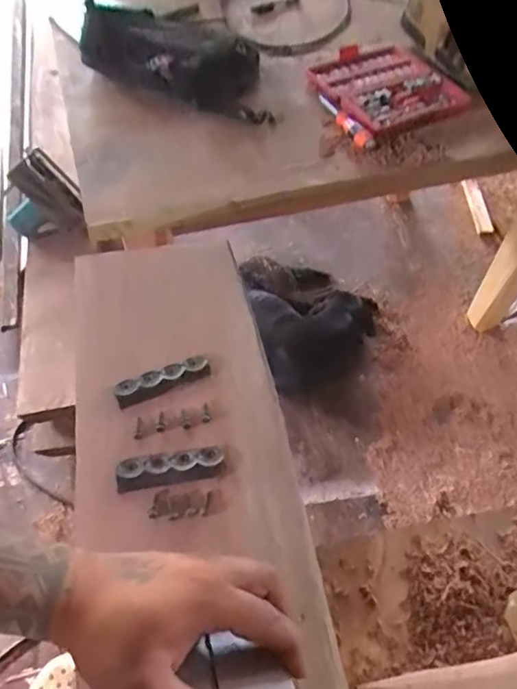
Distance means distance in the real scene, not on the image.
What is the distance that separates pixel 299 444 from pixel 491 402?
0.62 metres

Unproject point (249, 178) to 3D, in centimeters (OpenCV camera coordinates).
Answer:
(-1.7, -30.0, 98.3)

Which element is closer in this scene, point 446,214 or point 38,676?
point 38,676

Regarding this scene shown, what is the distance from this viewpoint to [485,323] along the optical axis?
5.925ft

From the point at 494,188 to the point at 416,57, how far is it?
1.23 metres

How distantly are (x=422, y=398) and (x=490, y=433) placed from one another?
0.22 metres

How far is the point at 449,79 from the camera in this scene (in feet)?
3.94

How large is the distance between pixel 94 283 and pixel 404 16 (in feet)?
3.64

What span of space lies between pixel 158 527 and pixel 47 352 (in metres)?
1.08

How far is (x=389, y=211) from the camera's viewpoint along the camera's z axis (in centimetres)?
227.1

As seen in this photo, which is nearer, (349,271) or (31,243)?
(31,243)

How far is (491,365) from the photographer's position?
69.00 inches

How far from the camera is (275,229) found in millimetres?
2150

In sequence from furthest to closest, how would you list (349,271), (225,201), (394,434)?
1. (349,271)
2. (394,434)
3. (225,201)

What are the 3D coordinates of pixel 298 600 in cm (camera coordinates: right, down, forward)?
(3.6, 23.1, 48.9)

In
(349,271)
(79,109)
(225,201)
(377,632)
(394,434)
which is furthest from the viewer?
(349,271)

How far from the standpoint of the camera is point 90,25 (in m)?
1.24

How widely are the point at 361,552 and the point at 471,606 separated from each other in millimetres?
123

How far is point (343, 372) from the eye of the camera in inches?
66.46

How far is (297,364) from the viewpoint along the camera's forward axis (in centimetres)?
162.6

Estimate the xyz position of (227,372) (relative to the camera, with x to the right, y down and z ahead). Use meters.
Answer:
(-0.036, 0.033, 0.634)

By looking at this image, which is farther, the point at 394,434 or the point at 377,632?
the point at 394,434

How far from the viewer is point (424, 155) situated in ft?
3.46
